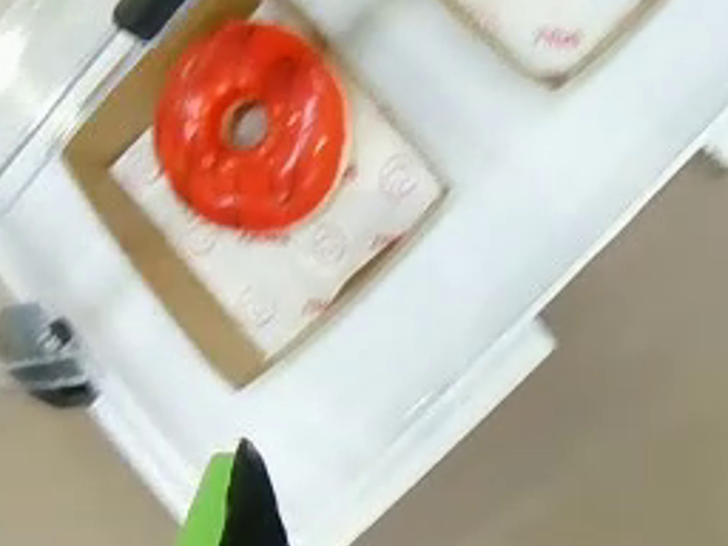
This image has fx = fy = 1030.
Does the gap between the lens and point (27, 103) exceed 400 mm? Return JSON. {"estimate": false}
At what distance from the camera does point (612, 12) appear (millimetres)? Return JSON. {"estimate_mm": 415}
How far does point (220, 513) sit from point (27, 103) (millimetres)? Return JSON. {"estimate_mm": 206}
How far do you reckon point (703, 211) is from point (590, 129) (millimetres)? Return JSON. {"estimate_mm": 60}
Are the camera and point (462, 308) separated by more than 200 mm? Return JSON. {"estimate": true}
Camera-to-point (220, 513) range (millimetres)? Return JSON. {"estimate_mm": 126}
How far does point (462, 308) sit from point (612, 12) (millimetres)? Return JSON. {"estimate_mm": 142}
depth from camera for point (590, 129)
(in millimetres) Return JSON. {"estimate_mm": 422}
